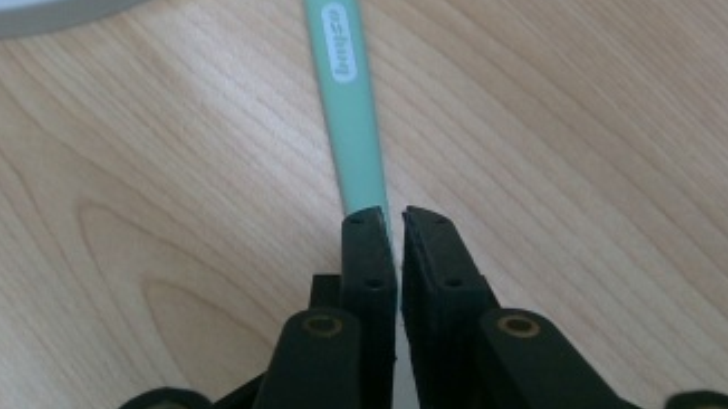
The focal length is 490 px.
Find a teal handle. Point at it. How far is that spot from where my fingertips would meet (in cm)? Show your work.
Where the fingertips would meet: pixel (390, 244), depth ~ 11.2 cm
Teal handle: pixel (338, 43), depth ~ 13.9 cm
Forward = object depth - fingertip depth = 13.9 - 11.2 = 2.7 cm
Right of the fingertips ~ -1.3 cm
Down from the fingertips ~ -5.6 cm
Distance = sqrt(forward**2 + right**2 + down**2) = sqrt(2.7**2 + (-1.3)**2 + (-5.6)**2) = 6.4 cm
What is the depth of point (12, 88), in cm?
13.7
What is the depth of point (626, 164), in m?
0.142
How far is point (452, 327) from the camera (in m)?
0.075
